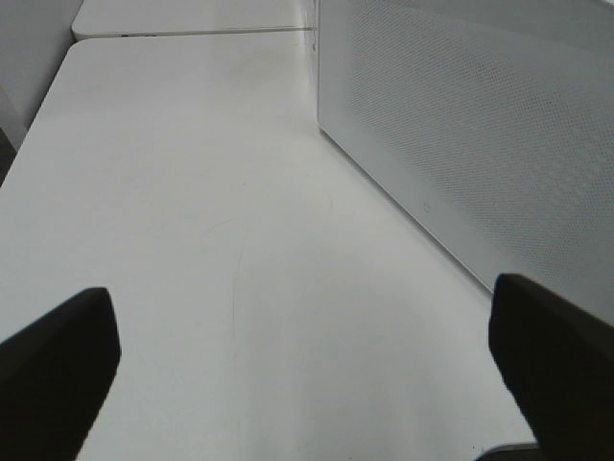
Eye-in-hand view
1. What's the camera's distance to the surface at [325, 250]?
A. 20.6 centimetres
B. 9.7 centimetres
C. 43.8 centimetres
C
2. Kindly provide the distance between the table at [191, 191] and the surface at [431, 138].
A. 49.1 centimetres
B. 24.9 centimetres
B
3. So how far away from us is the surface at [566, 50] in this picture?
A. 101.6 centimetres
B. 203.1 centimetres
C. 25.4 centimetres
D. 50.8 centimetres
C
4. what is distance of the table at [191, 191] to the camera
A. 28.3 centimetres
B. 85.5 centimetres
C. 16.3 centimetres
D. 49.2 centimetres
D
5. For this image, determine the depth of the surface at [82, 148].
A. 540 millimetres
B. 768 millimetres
A
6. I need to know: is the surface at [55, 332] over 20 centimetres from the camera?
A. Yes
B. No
B
